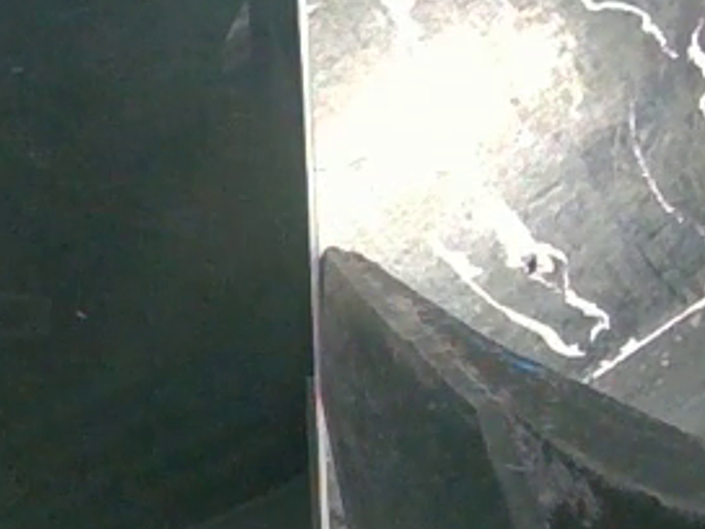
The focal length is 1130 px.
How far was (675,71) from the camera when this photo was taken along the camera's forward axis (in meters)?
0.270

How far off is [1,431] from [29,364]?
0.036ft

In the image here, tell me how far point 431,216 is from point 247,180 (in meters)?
0.125

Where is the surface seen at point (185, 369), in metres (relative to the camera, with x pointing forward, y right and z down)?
(0.149, -0.022, 0.014)

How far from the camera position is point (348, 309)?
136mm

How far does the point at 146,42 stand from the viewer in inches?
5.10

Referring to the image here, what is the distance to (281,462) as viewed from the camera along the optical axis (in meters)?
0.159

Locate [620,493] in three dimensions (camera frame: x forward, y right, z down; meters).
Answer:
(0.079, 0.016, 0.014)

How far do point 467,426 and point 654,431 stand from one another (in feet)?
0.046

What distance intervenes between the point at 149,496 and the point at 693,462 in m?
0.085

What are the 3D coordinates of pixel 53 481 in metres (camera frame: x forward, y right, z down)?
(0.151, -0.040, 0.030)

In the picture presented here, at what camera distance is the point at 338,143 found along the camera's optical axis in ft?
0.833

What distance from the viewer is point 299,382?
155mm

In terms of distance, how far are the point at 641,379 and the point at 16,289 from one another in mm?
179

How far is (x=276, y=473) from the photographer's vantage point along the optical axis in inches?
6.28

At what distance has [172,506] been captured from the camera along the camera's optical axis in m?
0.158

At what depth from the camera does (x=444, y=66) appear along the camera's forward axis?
25.7cm

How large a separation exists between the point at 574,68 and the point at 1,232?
0.163 m
